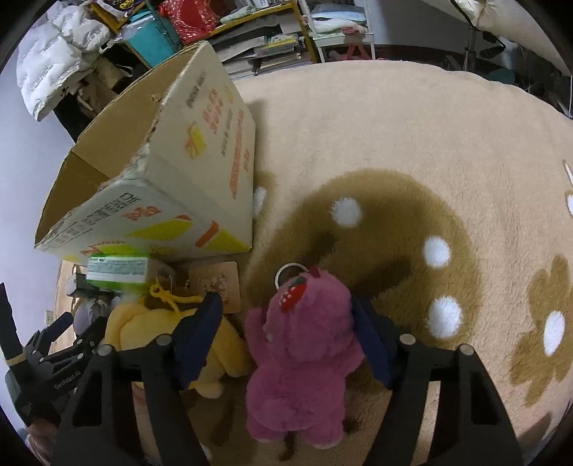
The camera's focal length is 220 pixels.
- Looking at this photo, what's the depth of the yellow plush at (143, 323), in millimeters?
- about 119 mm
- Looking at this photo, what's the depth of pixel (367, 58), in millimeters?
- about 687 mm
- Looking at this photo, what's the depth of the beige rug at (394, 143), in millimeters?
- about 156 mm
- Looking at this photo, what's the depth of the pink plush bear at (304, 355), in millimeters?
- about 99 mm
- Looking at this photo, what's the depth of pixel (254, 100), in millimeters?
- about 236 mm
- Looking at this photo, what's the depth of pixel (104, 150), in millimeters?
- about 196 mm
